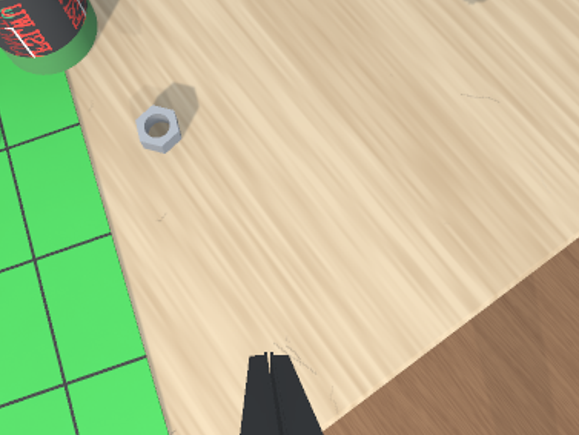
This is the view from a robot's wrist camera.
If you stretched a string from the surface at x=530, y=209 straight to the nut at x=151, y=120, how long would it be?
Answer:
roughly 0.151 meters
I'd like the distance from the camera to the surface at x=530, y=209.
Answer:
roughly 0.238 meters
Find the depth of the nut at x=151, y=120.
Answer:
roughly 0.239 meters
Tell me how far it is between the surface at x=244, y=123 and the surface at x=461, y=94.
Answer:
roughly 0.088 meters
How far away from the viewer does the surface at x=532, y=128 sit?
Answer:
roughly 0.246 meters
